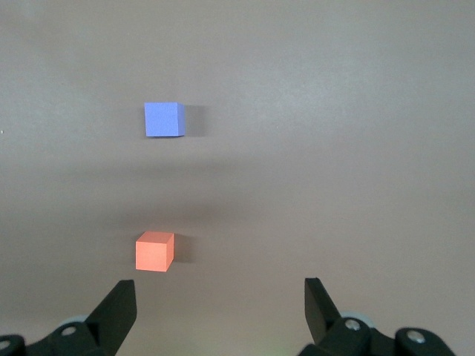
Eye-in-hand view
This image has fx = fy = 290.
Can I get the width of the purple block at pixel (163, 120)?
7.4 cm
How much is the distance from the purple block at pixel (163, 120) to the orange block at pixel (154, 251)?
25.4 cm
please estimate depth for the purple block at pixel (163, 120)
51.6 cm
